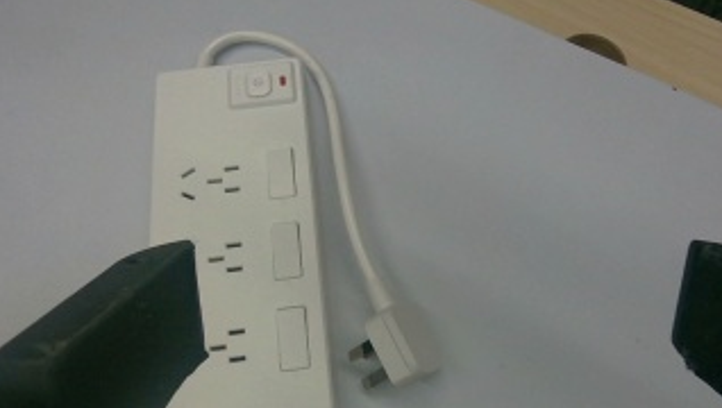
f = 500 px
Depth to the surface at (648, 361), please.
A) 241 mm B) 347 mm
A
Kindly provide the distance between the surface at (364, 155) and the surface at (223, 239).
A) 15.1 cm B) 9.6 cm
B
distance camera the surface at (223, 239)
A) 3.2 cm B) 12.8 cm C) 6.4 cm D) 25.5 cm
D
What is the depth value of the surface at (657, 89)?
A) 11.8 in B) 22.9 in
A
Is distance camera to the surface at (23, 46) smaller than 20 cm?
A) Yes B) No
B
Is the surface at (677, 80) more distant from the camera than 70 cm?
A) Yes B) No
B
